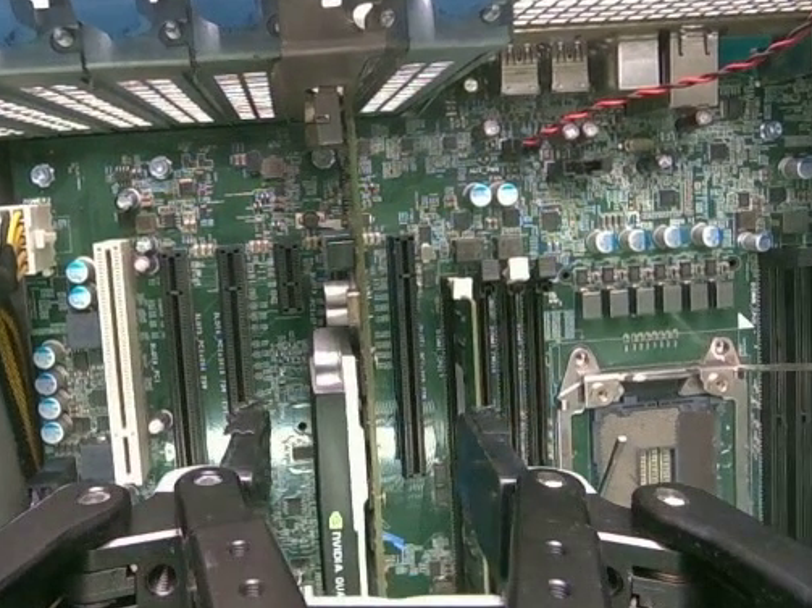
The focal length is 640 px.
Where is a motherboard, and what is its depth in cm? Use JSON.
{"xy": [564, 279], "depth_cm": 23.8}
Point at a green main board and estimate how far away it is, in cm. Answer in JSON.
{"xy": [249, 187], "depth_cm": 23.0}
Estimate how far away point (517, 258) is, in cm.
22.0
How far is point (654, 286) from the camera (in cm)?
23.9
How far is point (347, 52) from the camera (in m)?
0.12
